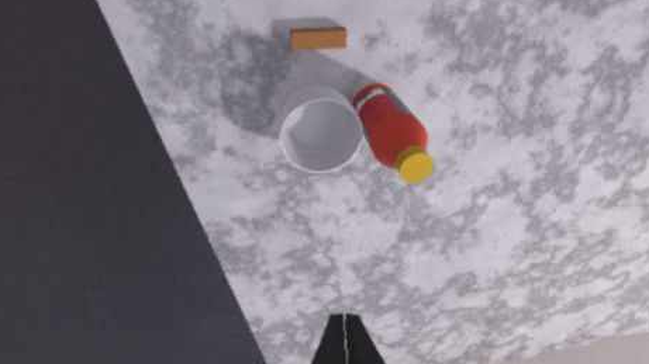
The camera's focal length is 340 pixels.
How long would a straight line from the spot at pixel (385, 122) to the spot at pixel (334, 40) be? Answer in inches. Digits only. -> 4
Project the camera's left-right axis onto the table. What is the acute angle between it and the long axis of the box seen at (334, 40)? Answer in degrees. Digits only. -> 1
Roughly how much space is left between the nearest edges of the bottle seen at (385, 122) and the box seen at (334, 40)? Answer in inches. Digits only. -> 2
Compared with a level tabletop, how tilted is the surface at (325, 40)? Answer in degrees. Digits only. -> 0
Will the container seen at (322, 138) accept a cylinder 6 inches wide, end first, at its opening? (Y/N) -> N
